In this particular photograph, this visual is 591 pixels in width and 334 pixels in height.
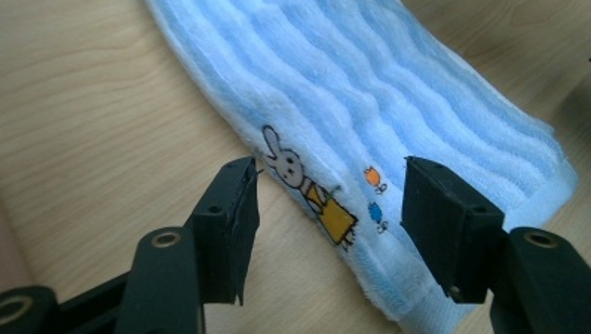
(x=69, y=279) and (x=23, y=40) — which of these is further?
(x=23, y=40)

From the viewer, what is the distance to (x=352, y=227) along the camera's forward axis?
4.82 inches

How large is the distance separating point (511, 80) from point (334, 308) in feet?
0.576

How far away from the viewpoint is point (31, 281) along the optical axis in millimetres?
119

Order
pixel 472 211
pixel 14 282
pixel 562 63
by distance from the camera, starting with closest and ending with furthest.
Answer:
pixel 472 211, pixel 14 282, pixel 562 63

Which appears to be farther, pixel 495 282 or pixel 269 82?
pixel 269 82

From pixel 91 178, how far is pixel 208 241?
0.100 m

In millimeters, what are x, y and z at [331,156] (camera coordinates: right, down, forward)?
(15, -4, 133)

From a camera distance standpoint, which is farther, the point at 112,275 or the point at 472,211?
the point at 112,275

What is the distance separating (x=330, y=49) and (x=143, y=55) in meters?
0.103

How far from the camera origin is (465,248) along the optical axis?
7.2 cm

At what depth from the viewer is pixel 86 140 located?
5.89 inches

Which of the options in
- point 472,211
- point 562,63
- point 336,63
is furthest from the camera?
point 562,63

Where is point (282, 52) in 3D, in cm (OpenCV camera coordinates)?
(-0.6, -5.7, 16.0)

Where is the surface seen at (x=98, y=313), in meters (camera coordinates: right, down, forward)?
(-0.038, 0.029, 0.063)

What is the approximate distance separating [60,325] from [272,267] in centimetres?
8.1

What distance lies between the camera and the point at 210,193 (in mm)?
80

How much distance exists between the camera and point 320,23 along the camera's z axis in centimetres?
17.1

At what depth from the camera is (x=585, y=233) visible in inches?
6.00

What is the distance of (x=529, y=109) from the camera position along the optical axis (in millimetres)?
187

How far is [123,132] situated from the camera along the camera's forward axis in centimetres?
15.3

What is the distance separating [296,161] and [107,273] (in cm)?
8.5

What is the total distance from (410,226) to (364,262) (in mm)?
32
